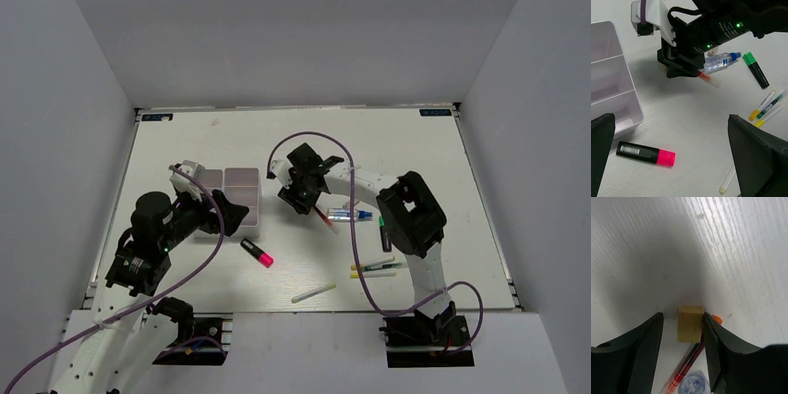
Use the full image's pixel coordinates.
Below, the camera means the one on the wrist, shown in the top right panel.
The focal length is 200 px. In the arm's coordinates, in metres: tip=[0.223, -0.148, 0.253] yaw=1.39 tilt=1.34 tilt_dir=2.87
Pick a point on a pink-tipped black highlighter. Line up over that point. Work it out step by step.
Pink-tipped black highlighter: pixel (645, 153)
Where the gripper would land: (624, 159)
Offset right in the image ~ 0.034 m
Offset up in the image ~ 0.011 m
Image right, in the arm's axes = (cos(yaw), sin(yaw)) = (cos(1.39), sin(1.39)) = (0.180, 0.984)
Image up, in the arm's axes = (-sin(yaw), cos(yaw)) = (-0.984, 0.180)
Move = offset right * image right + offset up * image up = 0.034 * (0.180, 0.984) + 0.011 * (-0.984, 0.180) = (-0.005, 0.035) m
Goal = tip + move = (0.223, -0.148) + (-0.005, 0.035) = (0.218, -0.113) m
Length of the move = sqrt((-0.005)**2 + 0.035**2) = 0.035 m
Lined up to begin with (within 0.02 m)? 0.035 >= 0.02, so no
